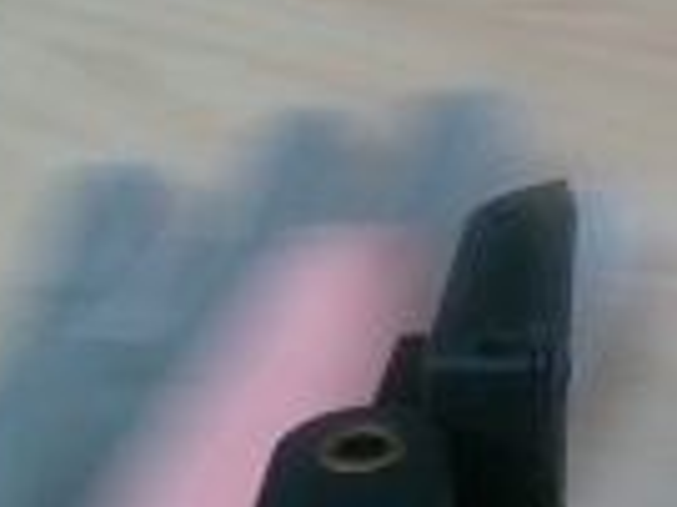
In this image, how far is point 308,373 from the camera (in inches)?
6.69

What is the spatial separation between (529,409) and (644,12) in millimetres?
222

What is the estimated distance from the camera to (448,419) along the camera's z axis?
0.078 m

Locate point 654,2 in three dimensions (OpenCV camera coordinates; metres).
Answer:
(0.083, -0.066, 0.276)

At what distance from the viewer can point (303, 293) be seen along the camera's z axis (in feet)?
0.578

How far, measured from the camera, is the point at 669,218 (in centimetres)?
23.6

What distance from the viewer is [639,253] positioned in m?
0.232

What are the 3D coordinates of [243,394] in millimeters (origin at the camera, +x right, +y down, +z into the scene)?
(-13, 21, 170)

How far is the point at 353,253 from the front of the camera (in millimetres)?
181

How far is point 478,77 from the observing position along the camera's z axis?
0.892 ft

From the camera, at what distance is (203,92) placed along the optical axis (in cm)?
28.7

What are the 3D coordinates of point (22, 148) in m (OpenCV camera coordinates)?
(-0.074, -0.026, 0.288)

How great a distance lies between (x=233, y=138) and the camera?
10.85 inches
